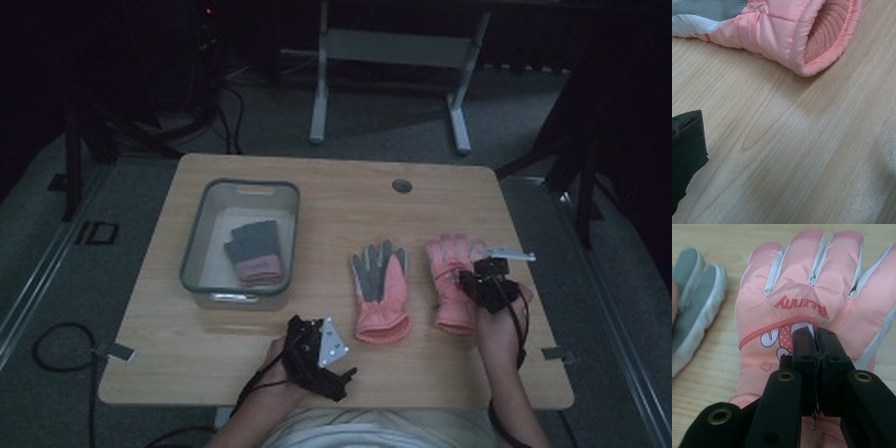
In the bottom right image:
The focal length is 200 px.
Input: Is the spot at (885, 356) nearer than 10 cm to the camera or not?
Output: No.
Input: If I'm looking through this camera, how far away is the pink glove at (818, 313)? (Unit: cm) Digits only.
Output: 11.4
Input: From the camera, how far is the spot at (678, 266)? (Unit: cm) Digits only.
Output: 19.2
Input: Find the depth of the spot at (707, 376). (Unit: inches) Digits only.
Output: 6.9
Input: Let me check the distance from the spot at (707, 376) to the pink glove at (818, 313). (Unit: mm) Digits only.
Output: 115
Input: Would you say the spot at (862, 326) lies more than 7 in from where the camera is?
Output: No.
